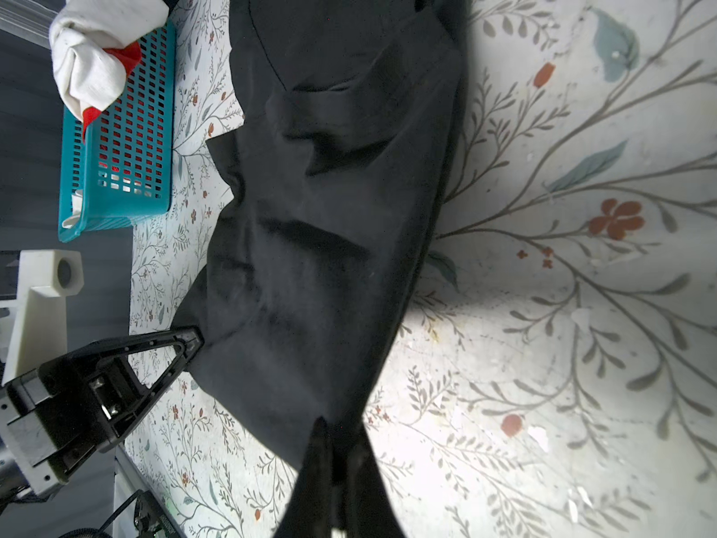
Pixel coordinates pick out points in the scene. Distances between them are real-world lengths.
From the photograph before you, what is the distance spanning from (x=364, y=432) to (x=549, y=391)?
3.78 inches

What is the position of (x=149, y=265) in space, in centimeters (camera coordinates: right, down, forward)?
(-35.4, -0.6, 49.0)

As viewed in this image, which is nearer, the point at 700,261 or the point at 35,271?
the point at 700,261

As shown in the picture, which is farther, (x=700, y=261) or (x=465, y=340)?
(x=465, y=340)

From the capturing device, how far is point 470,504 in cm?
15.7

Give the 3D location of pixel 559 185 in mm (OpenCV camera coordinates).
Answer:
(88, -34, 136)

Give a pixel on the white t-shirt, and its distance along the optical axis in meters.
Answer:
[89, 61], 0.301 meters

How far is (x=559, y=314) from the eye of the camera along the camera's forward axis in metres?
0.14

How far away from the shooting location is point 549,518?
0.14 meters

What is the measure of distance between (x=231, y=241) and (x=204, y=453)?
0.24 metres

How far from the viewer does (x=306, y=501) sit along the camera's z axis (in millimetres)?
63

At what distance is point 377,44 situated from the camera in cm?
18.1

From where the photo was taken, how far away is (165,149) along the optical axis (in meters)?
0.42

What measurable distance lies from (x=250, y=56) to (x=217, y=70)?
0.12m

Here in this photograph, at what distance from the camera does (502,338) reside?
150 millimetres

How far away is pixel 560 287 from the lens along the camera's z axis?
0.446 feet

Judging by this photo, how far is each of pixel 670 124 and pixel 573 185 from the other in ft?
0.11

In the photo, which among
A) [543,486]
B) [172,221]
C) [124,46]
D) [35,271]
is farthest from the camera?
[172,221]
